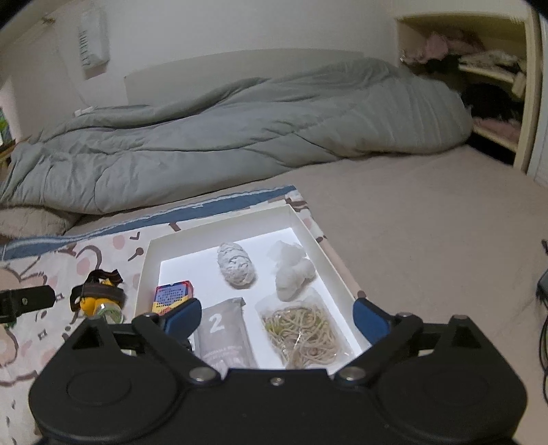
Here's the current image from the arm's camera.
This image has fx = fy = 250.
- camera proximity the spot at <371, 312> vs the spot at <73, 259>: The spot at <371, 312>.
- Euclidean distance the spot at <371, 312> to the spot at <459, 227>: 19.0 inches.
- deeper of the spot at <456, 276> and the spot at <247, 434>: The spot at <456, 276>.
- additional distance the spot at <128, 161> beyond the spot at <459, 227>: 7.4 inches.
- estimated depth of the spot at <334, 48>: 38.6 inches.
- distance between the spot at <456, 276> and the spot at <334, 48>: 46.3 inches.
